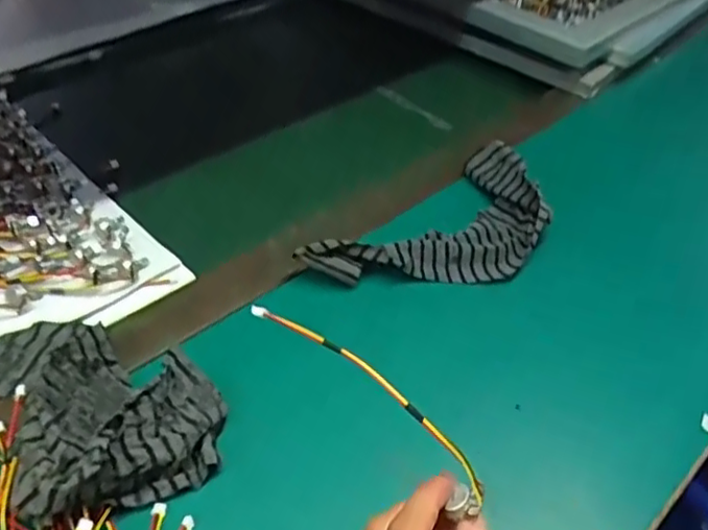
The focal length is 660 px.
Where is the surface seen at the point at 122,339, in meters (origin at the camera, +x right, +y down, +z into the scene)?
(-0.179, 0.058, 0.510)

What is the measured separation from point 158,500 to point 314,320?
219mm

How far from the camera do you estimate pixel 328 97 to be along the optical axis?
3.354ft

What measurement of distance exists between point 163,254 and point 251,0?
567 mm

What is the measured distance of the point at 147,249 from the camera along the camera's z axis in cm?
56.1

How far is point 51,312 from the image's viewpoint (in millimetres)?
496

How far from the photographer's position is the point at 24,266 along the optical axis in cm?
50.9

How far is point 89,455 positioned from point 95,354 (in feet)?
0.310

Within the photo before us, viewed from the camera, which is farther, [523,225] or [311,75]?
[311,75]

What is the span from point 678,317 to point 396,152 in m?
0.811

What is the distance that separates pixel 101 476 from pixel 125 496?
2.9cm

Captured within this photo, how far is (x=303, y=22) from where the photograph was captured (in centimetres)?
97.6

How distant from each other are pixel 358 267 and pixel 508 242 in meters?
0.147

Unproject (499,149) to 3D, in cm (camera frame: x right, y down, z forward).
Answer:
(14.1, -11.2, 63.9)

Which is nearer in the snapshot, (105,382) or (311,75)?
(105,382)

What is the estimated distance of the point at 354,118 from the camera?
91.1 centimetres

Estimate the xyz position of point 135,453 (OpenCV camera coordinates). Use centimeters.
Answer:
(-12.3, 10.6, 37.0)

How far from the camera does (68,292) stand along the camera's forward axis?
0.514 m

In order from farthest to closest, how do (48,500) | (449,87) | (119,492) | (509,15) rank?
(449,87) > (509,15) > (119,492) > (48,500)

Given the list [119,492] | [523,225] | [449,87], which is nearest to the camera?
[119,492]

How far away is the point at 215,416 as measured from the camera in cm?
41.0

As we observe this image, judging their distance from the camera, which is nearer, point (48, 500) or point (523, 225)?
point (48, 500)

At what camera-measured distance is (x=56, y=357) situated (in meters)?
0.391
